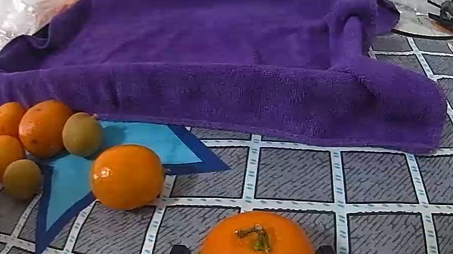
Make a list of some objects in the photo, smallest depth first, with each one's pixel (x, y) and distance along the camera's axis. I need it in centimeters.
green round fruit: [23, 178], 14.6 cm
green round fruit: [82, 133], 16.1 cm

